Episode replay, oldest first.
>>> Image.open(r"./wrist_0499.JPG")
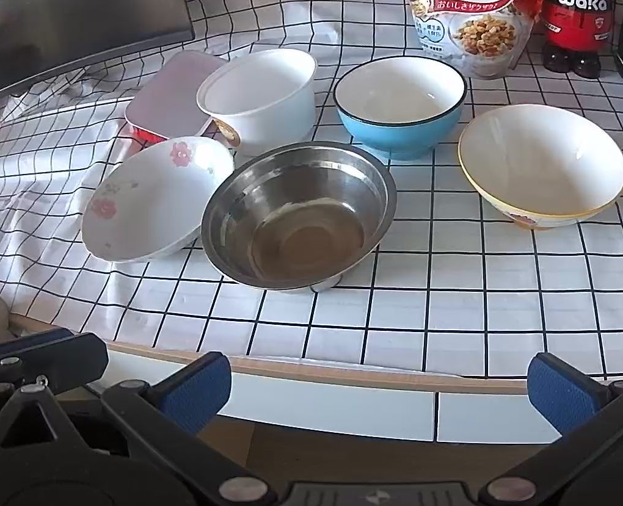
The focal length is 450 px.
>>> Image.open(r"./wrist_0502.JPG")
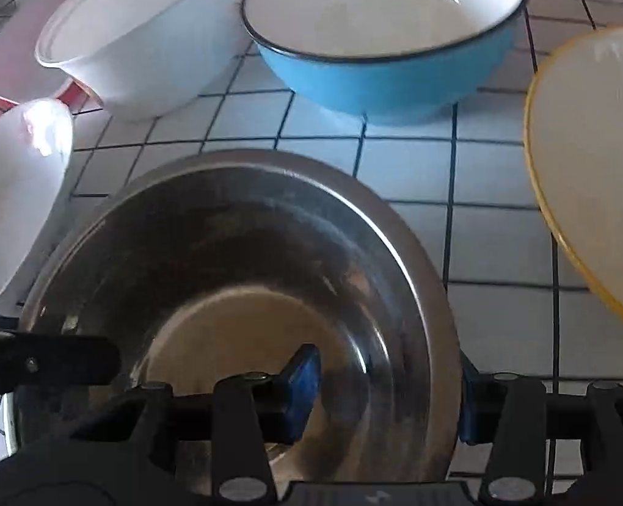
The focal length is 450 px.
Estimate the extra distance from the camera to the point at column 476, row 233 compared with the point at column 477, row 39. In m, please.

0.05 m.

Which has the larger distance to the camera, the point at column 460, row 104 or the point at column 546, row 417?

The point at column 460, row 104.

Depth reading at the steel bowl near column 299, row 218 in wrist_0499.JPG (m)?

0.45 m.

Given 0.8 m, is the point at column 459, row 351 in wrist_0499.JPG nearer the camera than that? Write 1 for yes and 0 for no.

1

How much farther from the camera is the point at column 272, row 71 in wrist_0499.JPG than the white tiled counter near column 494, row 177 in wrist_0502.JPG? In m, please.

0.34 m.

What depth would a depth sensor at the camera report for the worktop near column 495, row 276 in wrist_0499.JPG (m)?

0.38 m.

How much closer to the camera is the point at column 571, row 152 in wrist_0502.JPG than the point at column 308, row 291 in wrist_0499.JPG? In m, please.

0.28 m.

